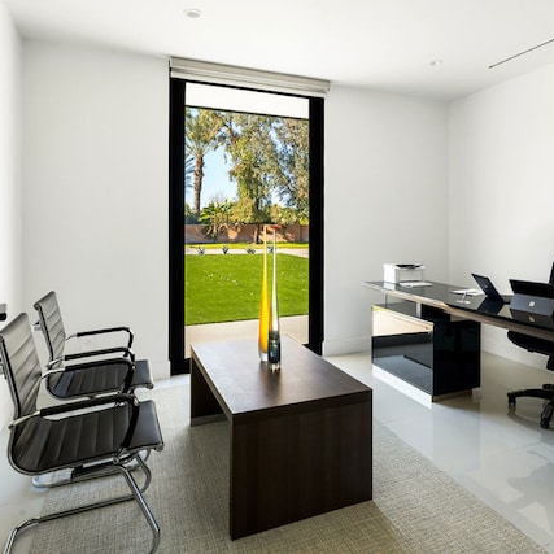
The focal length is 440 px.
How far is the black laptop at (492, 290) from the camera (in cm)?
306.2
